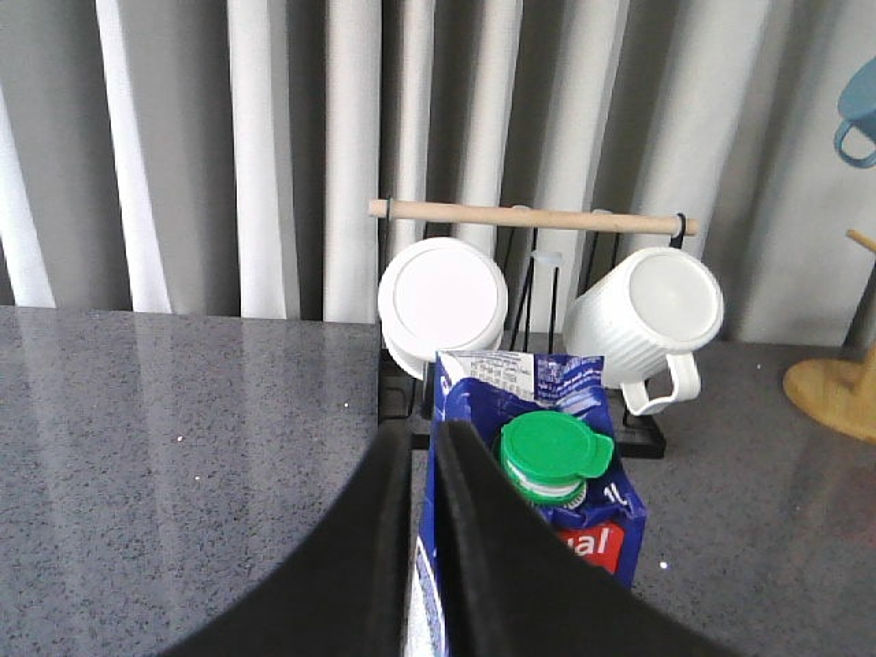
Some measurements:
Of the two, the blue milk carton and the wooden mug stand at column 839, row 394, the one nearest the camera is the blue milk carton.
